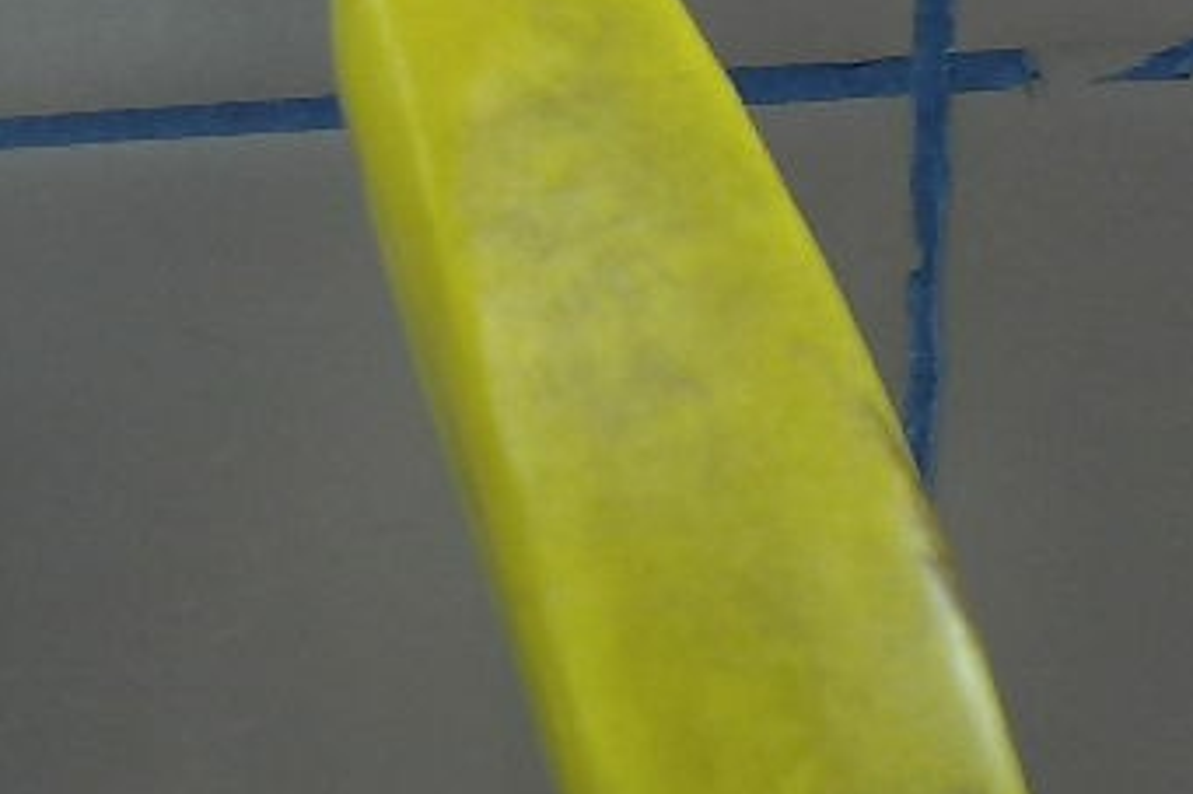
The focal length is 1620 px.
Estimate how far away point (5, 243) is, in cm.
49.6
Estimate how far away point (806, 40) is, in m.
0.405
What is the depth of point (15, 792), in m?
0.462
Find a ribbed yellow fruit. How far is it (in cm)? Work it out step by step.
Pixel: (662, 410)
Edge pixels: (495, 573), (902, 443)
Size in pixels = √((902 - 495)² + (573 - 443)²) = 427 px
Actual size ≈ 3.7 cm
Depth = focal length · actual size / size in pixels = 1620 · 3.7 / 427 = 14.0 cm
